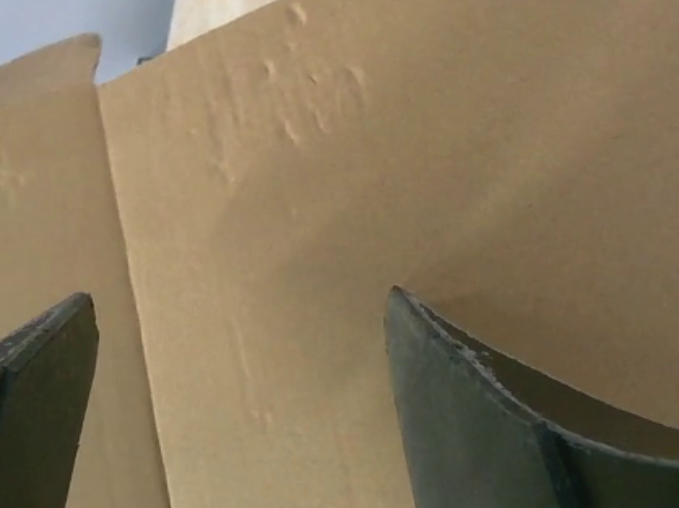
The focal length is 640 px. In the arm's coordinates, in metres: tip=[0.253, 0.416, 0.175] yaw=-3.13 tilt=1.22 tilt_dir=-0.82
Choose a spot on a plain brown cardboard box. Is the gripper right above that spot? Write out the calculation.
Plain brown cardboard box: pixel (509, 119)
Spot straight below the gripper: (381, 287)
Gap right in the picture ~ 0.019 m
Gap up in the picture ~ 0.045 m
Picture right, in the arm's axes = (cos(yaw), sin(yaw)) = (cos(-3.13), sin(-3.13)) = (-1.000, -0.012)
Picture up, in the arm's axes = (-sin(yaw), cos(yaw)) = (0.012, -1.000)
Move = gap right * picture right + gap up * picture up = 0.019 * (-1.000, -0.012) + 0.045 * (0.012, -1.000) = (-0.018, -0.045) m
New position = tip + move = (0.253, 0.416) + (-0.018, -0.045) = (0.235, 0.371) m
Length of the move = sqrt((-0.018)**2 + (-0.045)**2) = 0.048 m
Lined up (within 0.02 m)? 0.048 >= 0.02, so no
